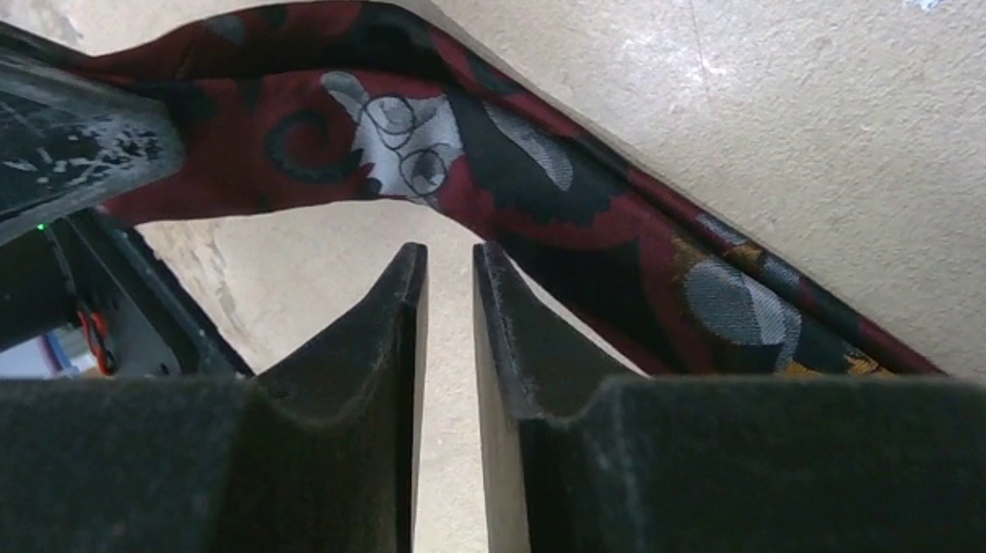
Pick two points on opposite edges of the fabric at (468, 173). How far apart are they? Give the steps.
True size ≈ 13.3 cm
Endpoints: (88, 63), (795, 268)
Size in pixels = √((795 - 88)² + (268 - 63)²) = 736 px
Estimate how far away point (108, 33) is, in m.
0.265
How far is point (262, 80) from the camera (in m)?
0.142
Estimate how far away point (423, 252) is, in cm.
14.3
